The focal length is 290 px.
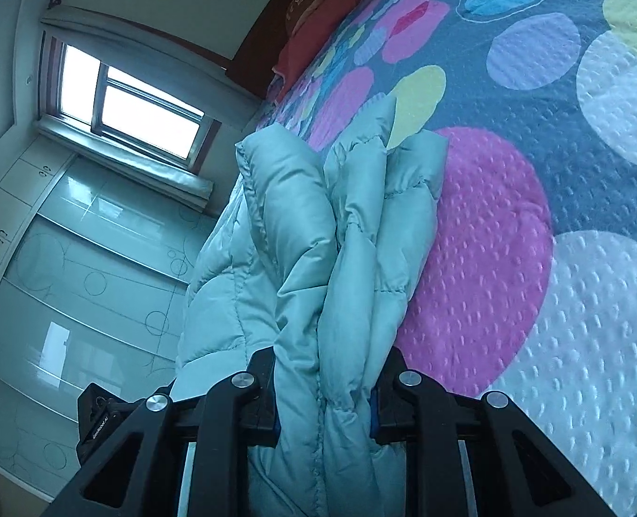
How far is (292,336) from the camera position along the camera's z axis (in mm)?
95

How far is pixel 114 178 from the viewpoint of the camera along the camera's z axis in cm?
211.7

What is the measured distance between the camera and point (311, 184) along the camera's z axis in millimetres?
125

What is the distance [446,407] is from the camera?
65mm

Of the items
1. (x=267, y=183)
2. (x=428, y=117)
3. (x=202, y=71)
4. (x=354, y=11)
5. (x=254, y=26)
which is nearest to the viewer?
(x=267, y=183)

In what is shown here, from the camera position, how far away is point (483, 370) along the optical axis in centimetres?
9.4

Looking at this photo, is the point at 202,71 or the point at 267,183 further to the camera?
the point at 202,71

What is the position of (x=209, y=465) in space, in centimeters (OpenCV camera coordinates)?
(-2.4, 4.5, 4.8)

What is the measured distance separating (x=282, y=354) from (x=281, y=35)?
176.7 centimetres

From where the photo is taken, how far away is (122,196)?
2117mm

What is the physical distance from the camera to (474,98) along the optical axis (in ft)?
0.47

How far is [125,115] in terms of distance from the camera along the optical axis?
1894 mm

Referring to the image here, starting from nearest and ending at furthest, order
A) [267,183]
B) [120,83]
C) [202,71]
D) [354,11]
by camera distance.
[267,183]
[354,11]
[202,71]
[120,83]

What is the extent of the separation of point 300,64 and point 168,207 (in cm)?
186.9

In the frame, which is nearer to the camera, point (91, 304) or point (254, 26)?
point (254, 26)

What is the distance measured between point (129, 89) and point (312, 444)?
2618 millimetres

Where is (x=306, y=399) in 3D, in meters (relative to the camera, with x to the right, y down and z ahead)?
(-0.004, 0.043, 0.082)

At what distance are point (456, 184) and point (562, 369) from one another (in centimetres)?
11.0

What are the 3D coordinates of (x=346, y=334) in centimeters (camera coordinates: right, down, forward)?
(0.8, 2.3, 8.6)

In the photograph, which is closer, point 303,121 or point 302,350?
point 302,350

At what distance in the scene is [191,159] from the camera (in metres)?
2.29

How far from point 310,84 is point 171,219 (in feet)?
6.92

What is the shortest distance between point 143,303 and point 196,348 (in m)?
2.22
